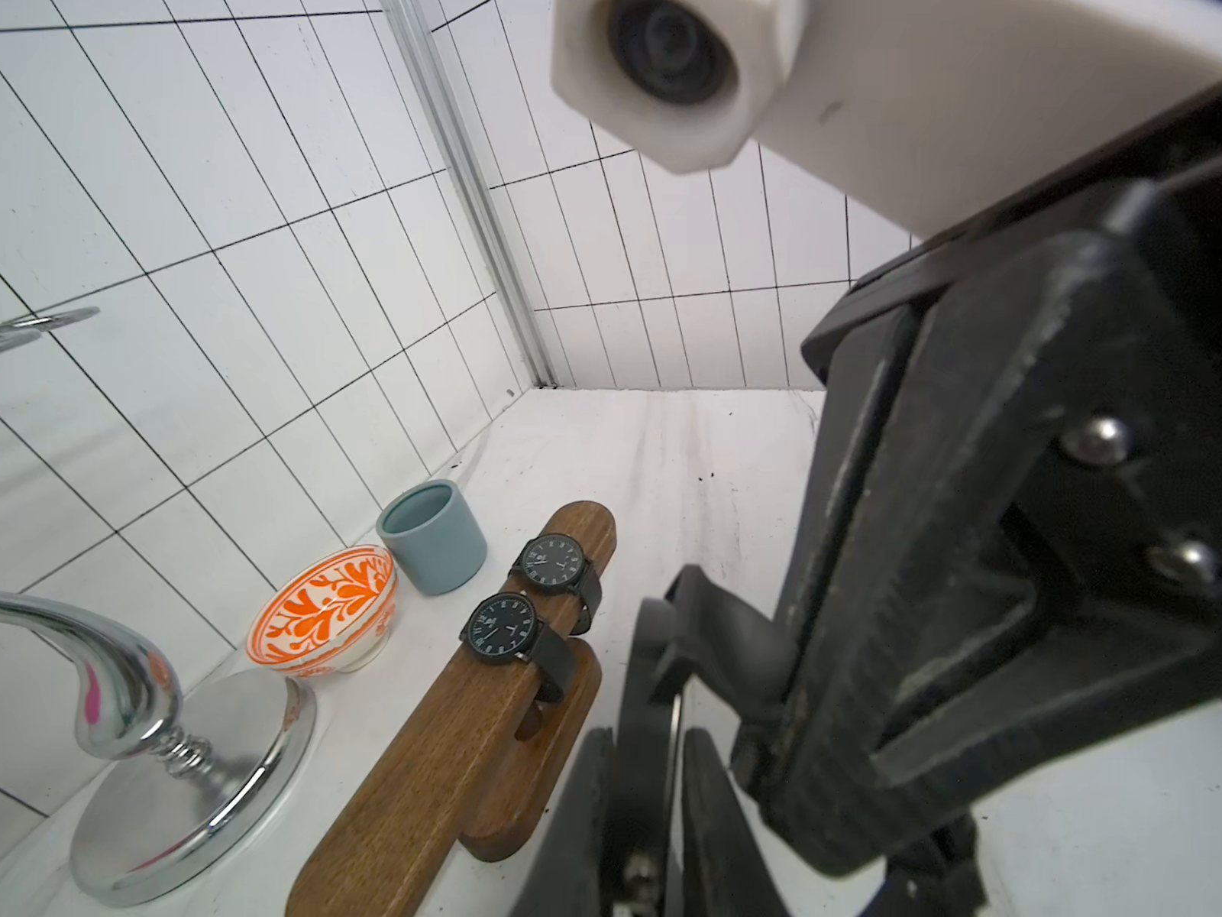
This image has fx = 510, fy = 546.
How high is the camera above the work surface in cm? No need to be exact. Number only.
29
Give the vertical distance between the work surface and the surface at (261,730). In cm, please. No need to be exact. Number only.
2
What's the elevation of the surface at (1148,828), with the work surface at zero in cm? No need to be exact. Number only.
0
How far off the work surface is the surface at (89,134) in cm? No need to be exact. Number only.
37
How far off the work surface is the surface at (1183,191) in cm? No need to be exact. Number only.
27
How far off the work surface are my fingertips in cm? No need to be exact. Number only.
20
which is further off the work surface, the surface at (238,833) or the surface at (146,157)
surface at (146,157)
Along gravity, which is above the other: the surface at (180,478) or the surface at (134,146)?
surface at (134,146)
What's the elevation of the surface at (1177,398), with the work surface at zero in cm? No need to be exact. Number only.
25
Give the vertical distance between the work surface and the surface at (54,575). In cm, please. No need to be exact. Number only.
12
